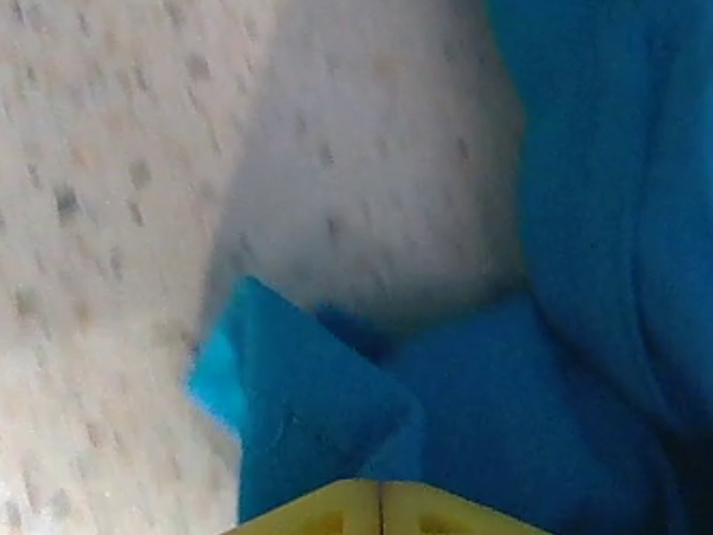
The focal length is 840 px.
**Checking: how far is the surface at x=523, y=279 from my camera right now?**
approximately 5.8 inches

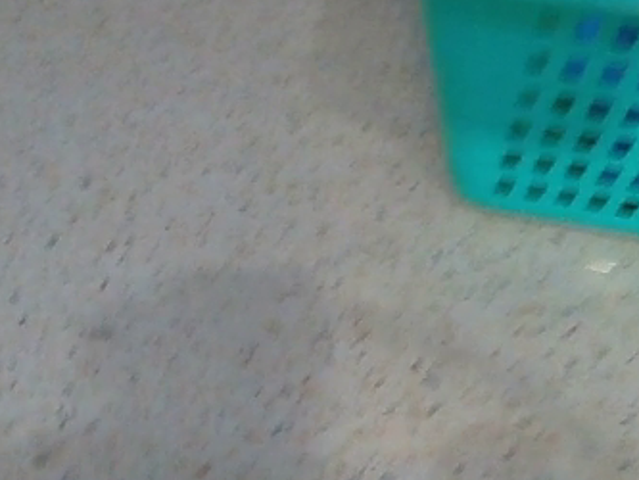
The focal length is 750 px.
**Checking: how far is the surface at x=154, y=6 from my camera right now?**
approximately 15.1 inches

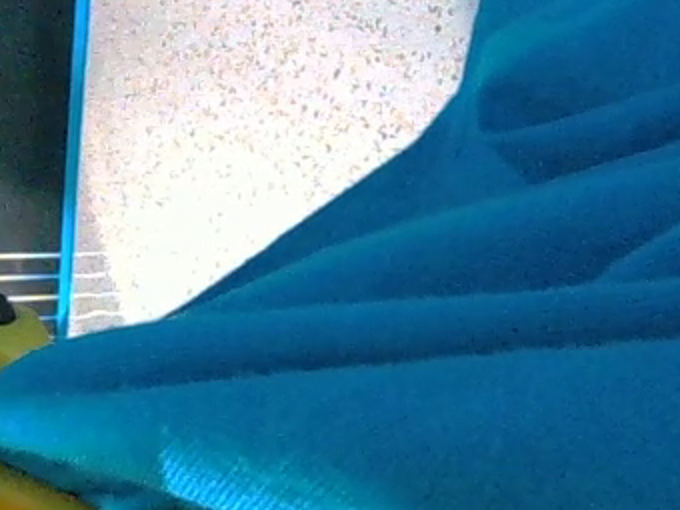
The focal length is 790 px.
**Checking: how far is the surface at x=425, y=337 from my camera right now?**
approximately 3.0 inches

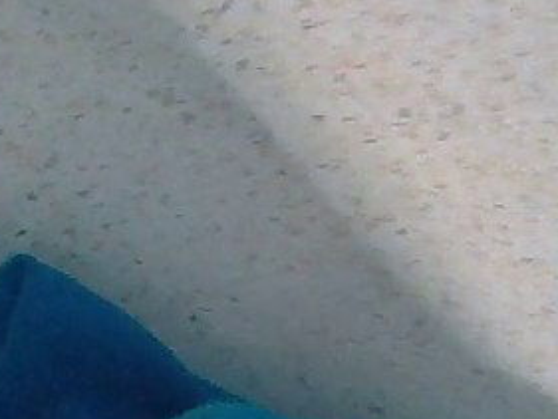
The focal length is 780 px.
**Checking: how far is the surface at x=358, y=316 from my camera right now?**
approximately 11.7 inches

